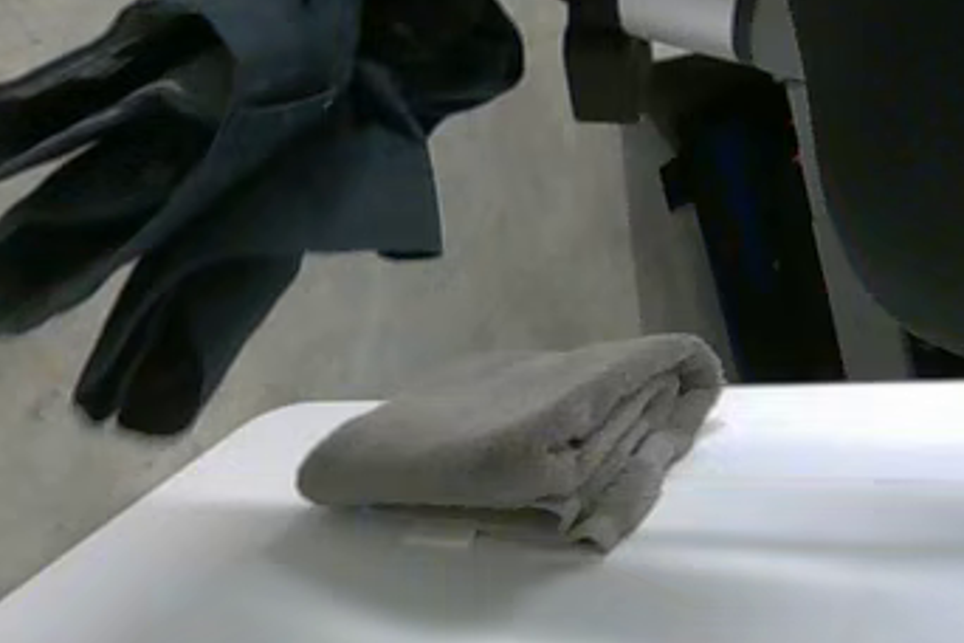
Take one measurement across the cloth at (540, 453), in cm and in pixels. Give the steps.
Physical size ~ 25.0 cm
Edge pixels: (299, 483), (693, 434)
Size in the image = sqrt((693 - 299)**2 + (483 - 434)**2) = 397 px
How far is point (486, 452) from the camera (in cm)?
61.1
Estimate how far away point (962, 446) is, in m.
0.601
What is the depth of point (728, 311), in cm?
194.1
